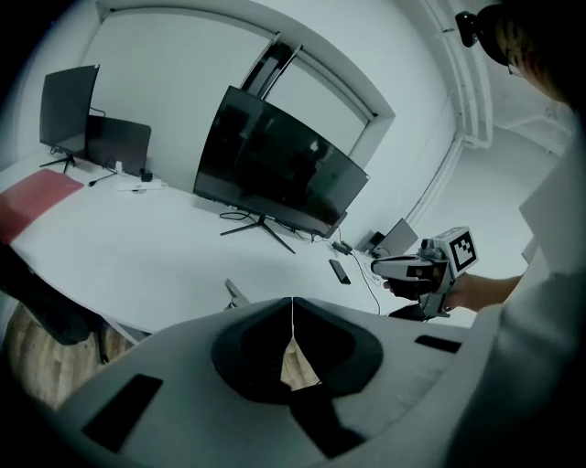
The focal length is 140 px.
Check whether the distance from the camera to the clip at (x=235, y=293) exceeds 10 cm. Write 1 for yes and 0 for no.
1

Give me the depth of the point at (x=324, y=178). Tell me briefly.
Maybe 50 cm.

Compared to the point at (x=259, y=265), how much farther from the lens is the point at (x=416, y=223)? Tell me briefly.
89 cm behind.

What is the Euclidean distance between the point at (x=416, y=223) and the clip at (x=235, y=293)? Tell me briefly.
196 cm

Distance from the point at (x=308, y=293) to the point at (x=188, y=253)? Tell me briefly.
It comes to 41 cm.

How much larger is the depth of the point at (x=308, y=293) than that of the point at (x=188, y=253)? Tell me briefly.
13 cm, approximately.

